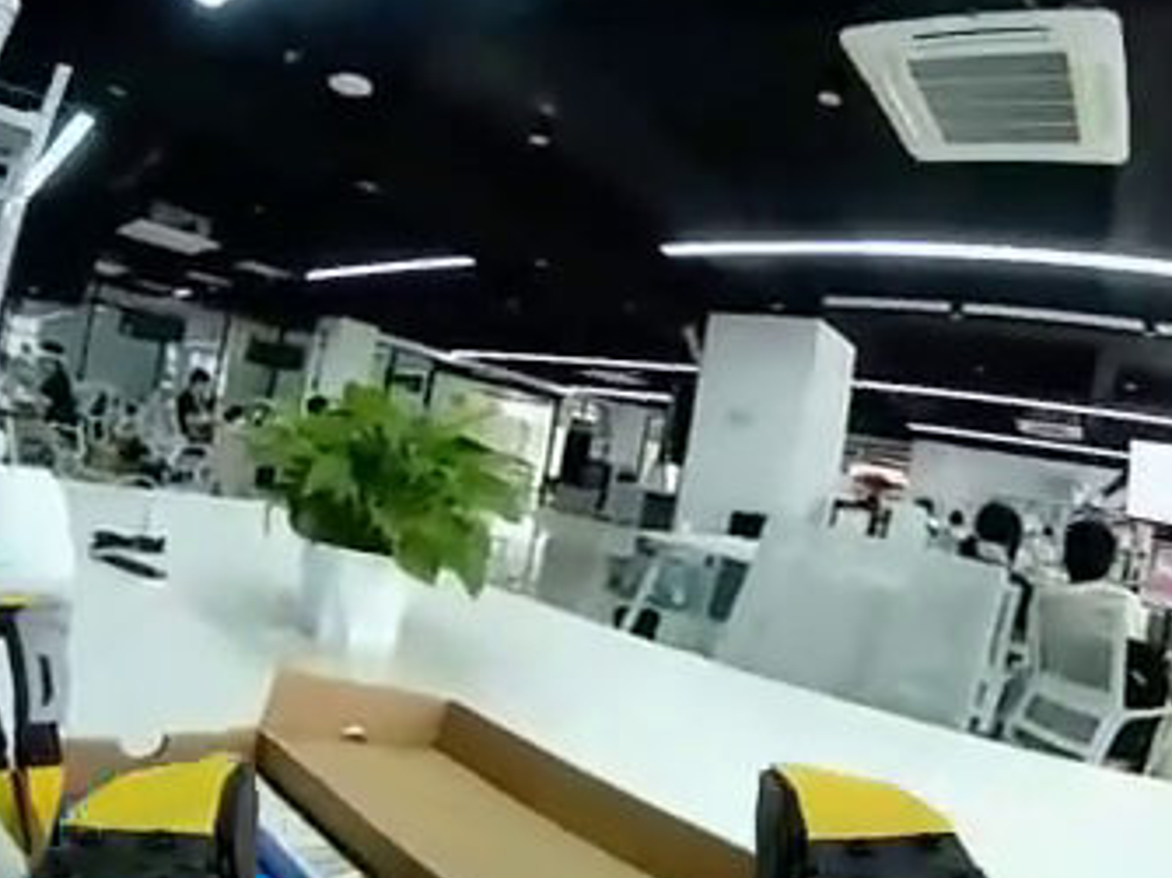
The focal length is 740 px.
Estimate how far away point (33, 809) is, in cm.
27.2
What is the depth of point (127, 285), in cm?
493.5
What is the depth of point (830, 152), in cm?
287.8
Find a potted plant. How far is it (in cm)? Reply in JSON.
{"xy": [390, 480], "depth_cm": 87.9}
